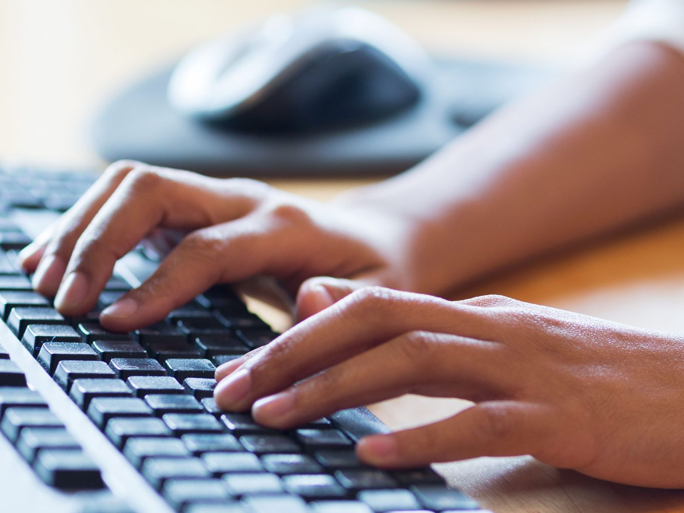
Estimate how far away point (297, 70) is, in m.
1.36
